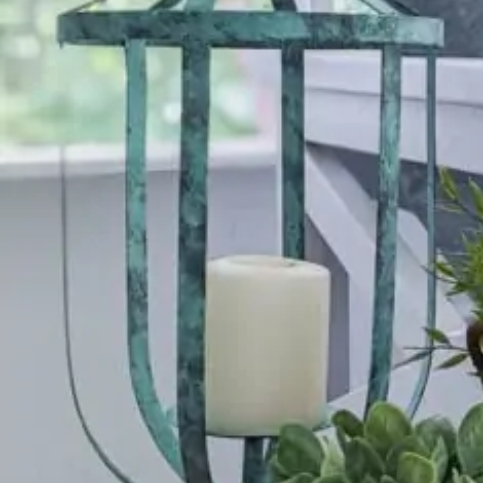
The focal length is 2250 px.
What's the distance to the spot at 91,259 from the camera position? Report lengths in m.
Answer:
Approx. 2.38 metres.
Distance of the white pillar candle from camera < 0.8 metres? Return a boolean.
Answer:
False
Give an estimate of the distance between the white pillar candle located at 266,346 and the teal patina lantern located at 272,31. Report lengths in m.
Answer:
Approx. 0.19 metres.
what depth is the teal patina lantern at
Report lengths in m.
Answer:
Approx. 1.26 metres.
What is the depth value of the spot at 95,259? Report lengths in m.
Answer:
Approx. 2.38 metres.
